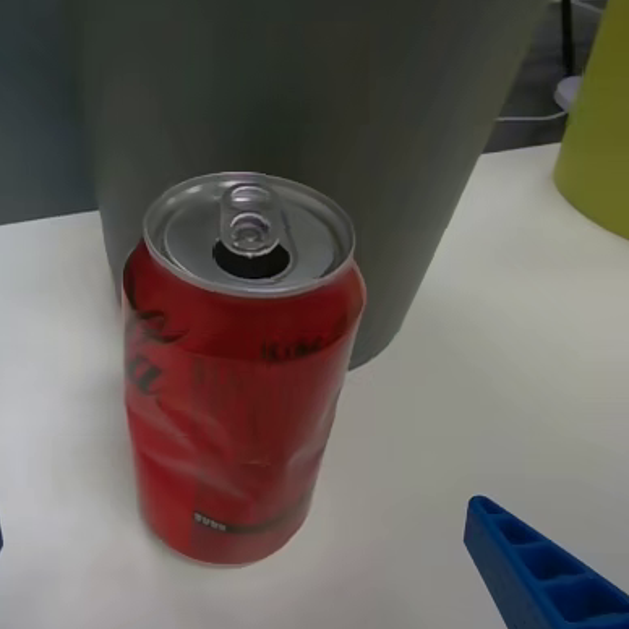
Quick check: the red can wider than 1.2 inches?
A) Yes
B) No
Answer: A) Yes
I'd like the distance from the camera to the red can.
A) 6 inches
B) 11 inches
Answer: A) 6 inches
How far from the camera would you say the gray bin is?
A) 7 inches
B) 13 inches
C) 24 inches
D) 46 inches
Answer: A) 7 inches
